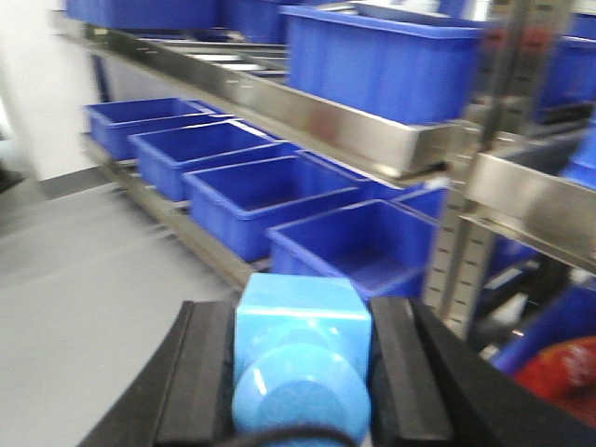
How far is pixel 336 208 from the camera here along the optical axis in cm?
149.2

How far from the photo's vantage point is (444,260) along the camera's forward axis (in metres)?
0.871

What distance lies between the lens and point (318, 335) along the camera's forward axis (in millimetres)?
104

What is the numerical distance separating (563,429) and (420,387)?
2.5 cm

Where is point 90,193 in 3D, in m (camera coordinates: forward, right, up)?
(2.482, -1.110, 0.081)

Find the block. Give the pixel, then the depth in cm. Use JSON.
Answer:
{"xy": [304, 317], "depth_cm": 10.7}

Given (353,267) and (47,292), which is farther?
(47,292)

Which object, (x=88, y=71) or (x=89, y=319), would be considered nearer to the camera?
(x=89, y=319)

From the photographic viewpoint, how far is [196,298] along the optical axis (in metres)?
1.744

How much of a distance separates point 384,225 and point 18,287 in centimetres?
143.1

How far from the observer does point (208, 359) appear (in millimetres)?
90

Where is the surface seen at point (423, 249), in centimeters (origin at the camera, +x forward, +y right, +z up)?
(137.7, 37.0, -12.1)

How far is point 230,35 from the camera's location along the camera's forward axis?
1.743 metres

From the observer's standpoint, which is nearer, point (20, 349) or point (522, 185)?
point (522, 185)

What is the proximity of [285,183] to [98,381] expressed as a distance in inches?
35.55

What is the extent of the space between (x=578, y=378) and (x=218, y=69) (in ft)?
3.077

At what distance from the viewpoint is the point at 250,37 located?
1.699m

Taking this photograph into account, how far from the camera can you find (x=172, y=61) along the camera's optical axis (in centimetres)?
123.2
